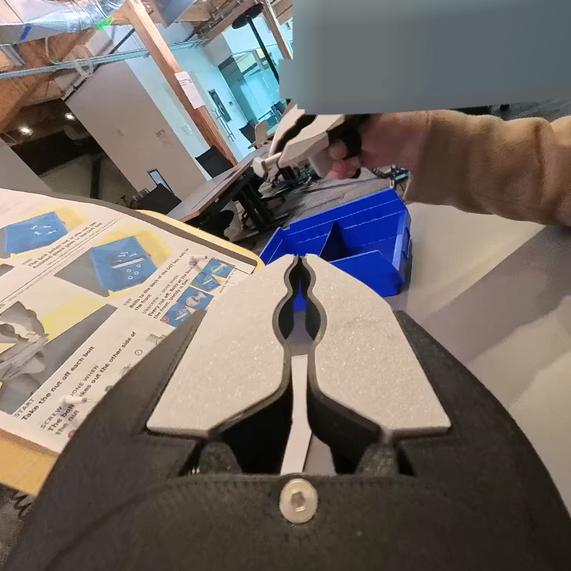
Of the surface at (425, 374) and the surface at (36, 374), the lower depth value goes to the surface at (425, 374).
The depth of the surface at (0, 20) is 2777 millimetres.
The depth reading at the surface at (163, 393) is 72 millimetres.
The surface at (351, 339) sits 84 millimetres from the camera.
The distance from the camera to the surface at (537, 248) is 431 millimetres.
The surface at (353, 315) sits 91 millimetres from the camera.
